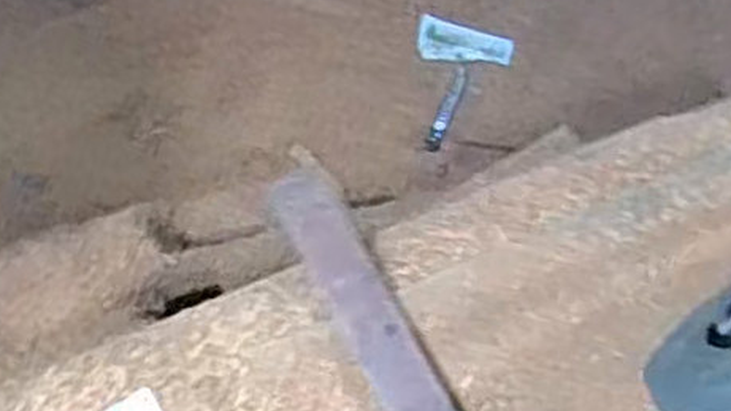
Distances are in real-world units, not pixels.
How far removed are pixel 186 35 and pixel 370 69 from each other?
0.293 m

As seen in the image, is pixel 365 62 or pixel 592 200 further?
pixel 365 62

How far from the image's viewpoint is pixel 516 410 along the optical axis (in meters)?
0.626

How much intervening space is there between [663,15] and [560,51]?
17.1 cm

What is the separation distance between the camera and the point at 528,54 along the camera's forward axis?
5.616 ft

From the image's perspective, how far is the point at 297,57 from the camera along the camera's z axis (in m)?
1.660

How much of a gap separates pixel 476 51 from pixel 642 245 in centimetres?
105.1

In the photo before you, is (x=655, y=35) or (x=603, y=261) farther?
(x=655, y=35)

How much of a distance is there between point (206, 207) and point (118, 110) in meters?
0.407

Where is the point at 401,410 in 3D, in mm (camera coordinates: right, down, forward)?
(21, 117, 620)

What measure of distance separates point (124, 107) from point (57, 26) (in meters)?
0.185

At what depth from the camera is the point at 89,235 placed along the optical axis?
114.9cm

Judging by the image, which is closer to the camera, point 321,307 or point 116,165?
point 321,307

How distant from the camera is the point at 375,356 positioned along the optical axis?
63.5cm

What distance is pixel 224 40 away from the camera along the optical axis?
1.673 m

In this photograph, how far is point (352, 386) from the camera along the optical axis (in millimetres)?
635

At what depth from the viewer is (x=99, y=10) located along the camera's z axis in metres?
1.702

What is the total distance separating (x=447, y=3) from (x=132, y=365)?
3.999 feet

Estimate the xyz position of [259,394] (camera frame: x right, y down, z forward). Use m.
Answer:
(-0.062, 0.110, 0.636)

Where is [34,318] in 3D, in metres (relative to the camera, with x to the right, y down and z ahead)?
(-0.324, 0.110, 1.066)

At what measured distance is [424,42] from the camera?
5.492 ft
